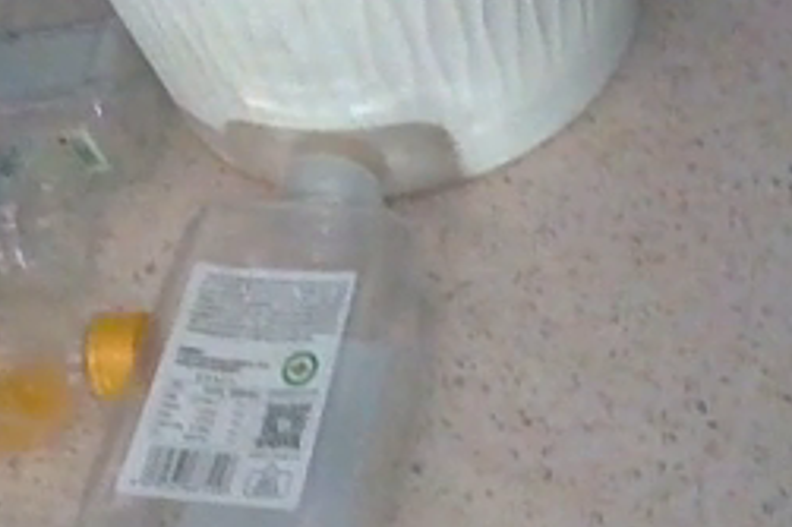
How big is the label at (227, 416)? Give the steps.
Real size: about 7.9 cm
Opposite edges: (206, 502), (264, 272)
Size in the image = sqrt((264 - 206)^2 + (502 - 272)^2) = 237 px
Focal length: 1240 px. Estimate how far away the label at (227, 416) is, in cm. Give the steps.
Depth = focal length * real size / size in the image = 1240 * 7.9 / 237 = 41.3 cm
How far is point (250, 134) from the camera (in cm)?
48.7
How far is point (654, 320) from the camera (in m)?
0.438
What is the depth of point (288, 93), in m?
0.453
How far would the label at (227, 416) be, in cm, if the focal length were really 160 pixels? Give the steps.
Depth = focal length * real size / size in the image = 160 * 7.9 / 237 = 5.3 cm
